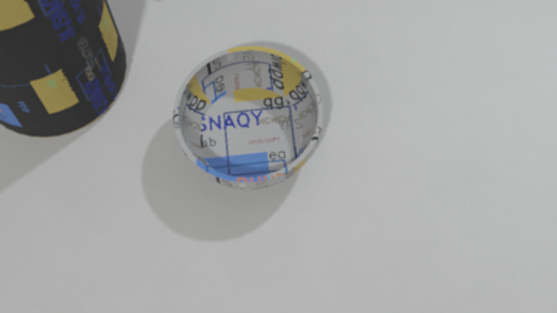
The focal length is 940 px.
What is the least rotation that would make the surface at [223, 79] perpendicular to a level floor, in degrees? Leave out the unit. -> 22
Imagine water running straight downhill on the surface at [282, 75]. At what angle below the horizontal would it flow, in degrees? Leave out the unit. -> 72
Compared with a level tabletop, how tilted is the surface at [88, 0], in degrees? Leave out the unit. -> 90
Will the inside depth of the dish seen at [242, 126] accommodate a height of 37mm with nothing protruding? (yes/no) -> No
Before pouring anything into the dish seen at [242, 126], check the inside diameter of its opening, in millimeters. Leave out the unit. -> 57
